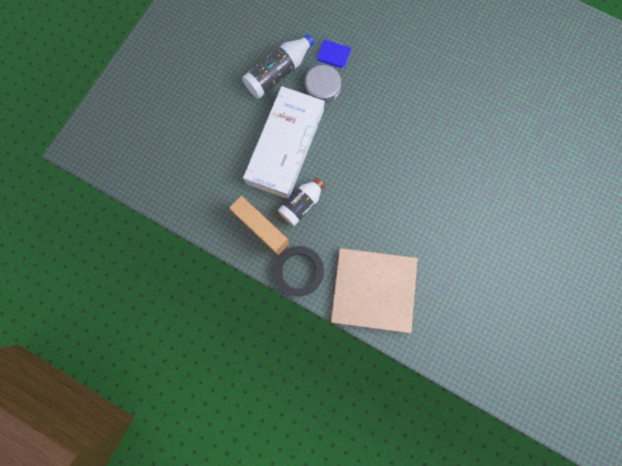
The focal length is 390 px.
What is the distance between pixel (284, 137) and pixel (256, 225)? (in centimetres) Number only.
21
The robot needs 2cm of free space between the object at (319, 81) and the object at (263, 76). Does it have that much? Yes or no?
Yes
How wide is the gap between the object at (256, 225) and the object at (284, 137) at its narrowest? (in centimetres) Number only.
4
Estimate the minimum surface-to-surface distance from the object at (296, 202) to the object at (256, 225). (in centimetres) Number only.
3
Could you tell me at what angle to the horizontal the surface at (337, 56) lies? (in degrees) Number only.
0
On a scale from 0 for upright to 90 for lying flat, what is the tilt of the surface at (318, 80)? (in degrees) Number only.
90
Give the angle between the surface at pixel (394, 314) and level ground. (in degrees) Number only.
0
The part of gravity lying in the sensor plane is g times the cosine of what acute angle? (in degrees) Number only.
80
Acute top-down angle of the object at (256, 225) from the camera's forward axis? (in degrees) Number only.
46
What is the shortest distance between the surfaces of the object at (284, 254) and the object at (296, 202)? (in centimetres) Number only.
5
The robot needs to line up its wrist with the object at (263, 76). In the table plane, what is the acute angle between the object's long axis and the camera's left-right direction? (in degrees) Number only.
42
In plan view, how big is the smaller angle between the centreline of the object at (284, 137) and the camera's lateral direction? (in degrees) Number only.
70
